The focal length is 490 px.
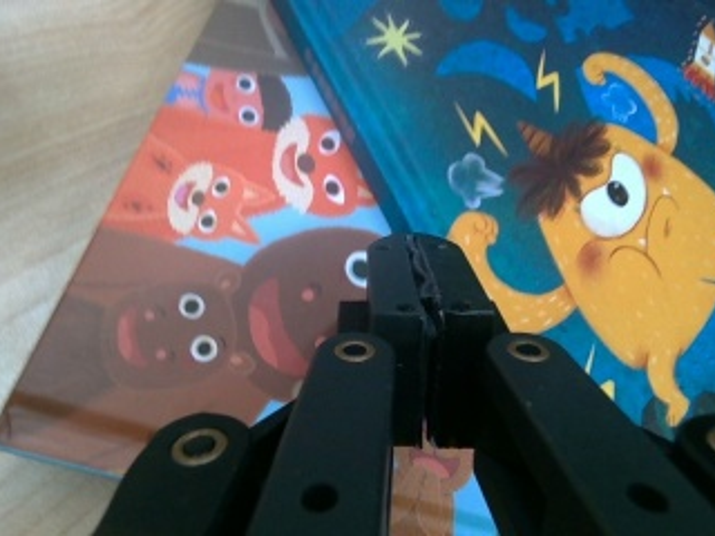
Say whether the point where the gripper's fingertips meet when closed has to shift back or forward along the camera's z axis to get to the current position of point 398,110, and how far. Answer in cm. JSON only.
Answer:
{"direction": "forward", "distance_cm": 2.1}

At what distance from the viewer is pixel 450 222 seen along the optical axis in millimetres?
126

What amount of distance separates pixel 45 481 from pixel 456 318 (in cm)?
9.8

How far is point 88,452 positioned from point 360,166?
3.55 inches

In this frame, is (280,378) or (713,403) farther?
(713,403)

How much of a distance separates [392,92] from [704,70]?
5.51 inches

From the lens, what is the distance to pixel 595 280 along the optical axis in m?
0.14

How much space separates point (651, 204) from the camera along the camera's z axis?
15.3 cm

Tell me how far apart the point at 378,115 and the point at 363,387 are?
0.09 metres

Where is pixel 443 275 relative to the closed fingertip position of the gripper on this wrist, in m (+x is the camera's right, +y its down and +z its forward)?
(0.005, -0.001, -0.024)

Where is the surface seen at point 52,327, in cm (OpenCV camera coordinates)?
(-6.1, 1.2, 9.8)

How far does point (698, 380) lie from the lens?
0.450 ft

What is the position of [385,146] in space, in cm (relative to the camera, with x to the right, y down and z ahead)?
(0.7, -3.2, 12.7)

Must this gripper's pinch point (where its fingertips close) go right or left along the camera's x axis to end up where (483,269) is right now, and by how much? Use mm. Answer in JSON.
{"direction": "right", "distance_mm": 22}

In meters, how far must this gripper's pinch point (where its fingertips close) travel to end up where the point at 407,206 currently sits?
0.02

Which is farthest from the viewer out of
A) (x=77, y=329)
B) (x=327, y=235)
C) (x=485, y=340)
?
(x=327, y=235)

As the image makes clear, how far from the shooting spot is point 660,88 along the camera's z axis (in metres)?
0.17

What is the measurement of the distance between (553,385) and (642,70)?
0.524 feet

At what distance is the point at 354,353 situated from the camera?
2.99 inches

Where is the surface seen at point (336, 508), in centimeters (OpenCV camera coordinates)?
(-0.2, 2.3, 4.7)

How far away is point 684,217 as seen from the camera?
156mm

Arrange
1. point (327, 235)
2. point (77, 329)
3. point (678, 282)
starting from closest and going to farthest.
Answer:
point (77, 329), point (327, 235), point (678, 282)

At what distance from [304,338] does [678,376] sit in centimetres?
10.6

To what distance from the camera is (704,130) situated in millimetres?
174

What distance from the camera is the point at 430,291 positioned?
8.6 centimetres

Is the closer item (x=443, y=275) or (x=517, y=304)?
(x=443, y=275)
